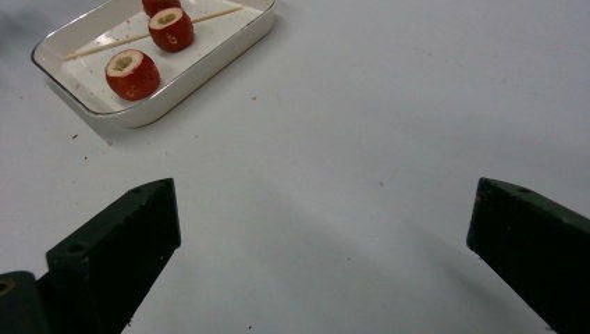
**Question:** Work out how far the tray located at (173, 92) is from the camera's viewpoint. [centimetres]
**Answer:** Measured from the camera, the tray located at (173, 92) is 17.5cm away.

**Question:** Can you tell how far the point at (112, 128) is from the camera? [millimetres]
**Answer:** In this image, the depth of the point at (112, 128) is roughly 187mm.

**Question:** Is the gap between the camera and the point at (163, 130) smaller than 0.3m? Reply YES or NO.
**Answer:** YES

